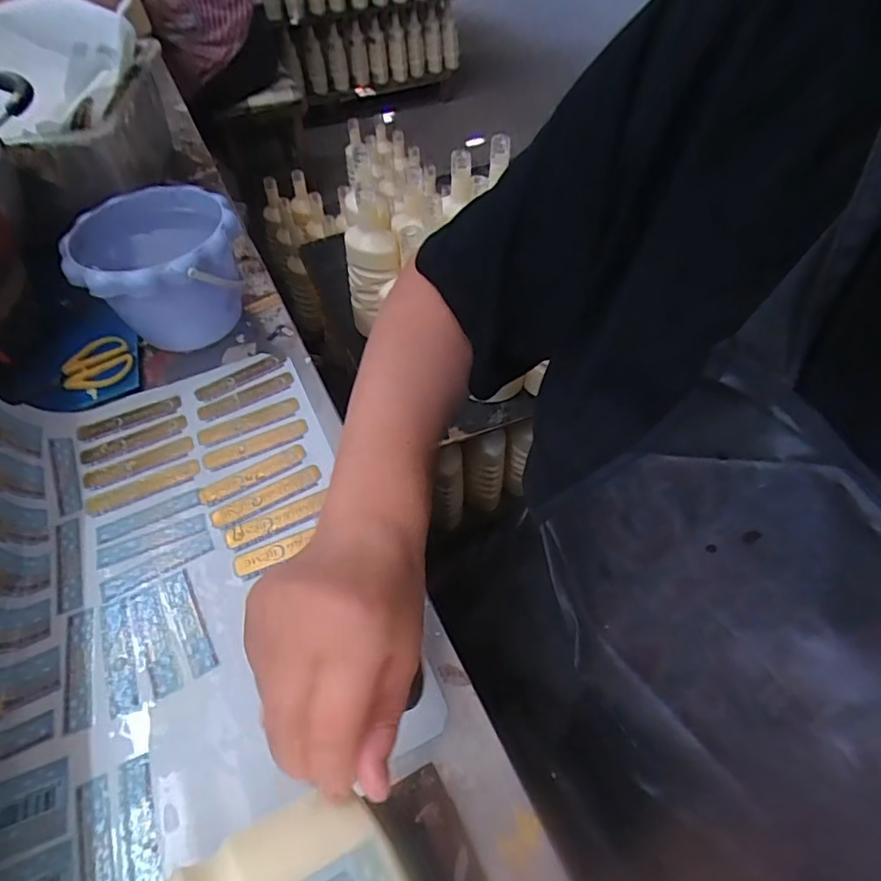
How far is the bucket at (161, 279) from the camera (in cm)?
57.5
